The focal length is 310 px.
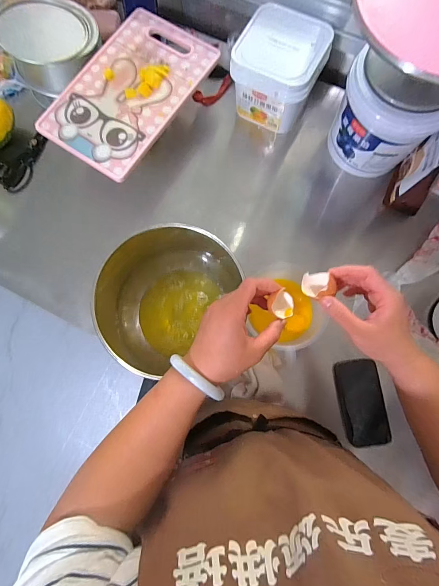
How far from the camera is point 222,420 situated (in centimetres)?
47.5

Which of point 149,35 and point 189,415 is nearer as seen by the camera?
point 189,415

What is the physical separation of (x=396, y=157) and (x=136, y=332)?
0.624 m

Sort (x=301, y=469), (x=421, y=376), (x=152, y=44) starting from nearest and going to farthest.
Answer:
(x=301, y=469)
(x=421, y=376)
(x=152, y=44)

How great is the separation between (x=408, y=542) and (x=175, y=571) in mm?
177

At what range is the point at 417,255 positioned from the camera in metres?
0.653

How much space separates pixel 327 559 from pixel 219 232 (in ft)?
1.843

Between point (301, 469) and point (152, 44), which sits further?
point (152, 44)

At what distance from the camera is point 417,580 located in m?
0.212

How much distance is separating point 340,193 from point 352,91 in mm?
262

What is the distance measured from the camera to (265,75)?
0.605 m

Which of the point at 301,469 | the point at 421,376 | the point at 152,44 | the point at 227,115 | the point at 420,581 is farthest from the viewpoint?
the point at 227,115

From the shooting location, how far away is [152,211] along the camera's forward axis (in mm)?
762

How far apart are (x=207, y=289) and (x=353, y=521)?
44.7 cm

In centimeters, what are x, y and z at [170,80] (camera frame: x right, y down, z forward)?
(-10.2, -44.1, 64.0)

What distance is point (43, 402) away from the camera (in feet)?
4.258

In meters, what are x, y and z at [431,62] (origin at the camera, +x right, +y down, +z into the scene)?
(0.292, -0.318, 0.427)

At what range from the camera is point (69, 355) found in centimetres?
131.7

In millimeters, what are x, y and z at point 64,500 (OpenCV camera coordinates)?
(-160, 215, 321)

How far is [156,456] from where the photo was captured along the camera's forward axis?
33.1 cm

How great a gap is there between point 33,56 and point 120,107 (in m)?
0.236

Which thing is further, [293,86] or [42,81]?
[42,81]

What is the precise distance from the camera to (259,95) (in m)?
0.654
